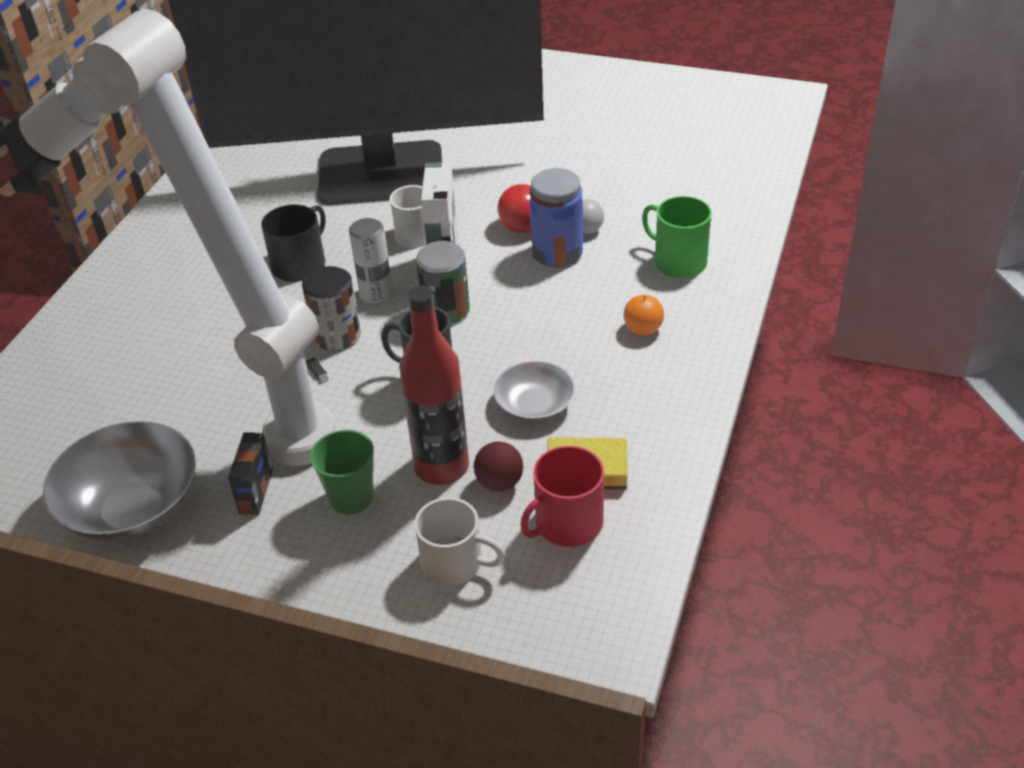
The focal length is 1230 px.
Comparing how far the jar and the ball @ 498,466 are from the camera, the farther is the jar.
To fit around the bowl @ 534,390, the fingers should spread 0.11 m.
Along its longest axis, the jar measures 0.16 m.
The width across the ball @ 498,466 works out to 0.06 m.
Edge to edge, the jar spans 0.08 m.
